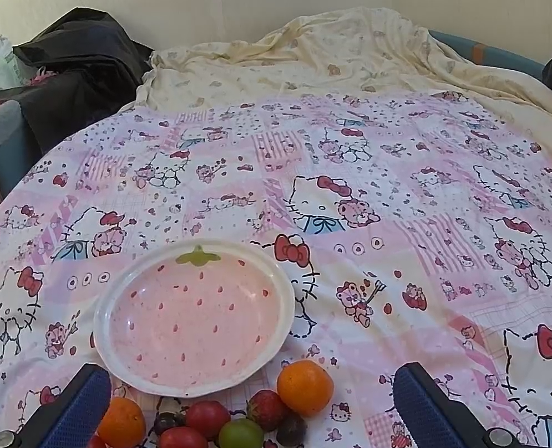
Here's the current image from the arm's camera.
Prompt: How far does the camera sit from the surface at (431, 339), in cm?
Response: Seen from the camera, the surface at (431, 339) lies at a depth of 27.6 cm.

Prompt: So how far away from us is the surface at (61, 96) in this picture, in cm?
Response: The surface at (61, 96) has a depth from the camera of 75.7 cm.

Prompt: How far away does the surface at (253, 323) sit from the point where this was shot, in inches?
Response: The surface at (253, 323) is at a depth of 12.6 in.

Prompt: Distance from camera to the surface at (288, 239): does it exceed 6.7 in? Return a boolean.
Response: true

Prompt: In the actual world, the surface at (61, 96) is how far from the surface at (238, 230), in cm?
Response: The surface at (61, 96) and the surface at (238, 230) sit about 73.6 cm from each other.

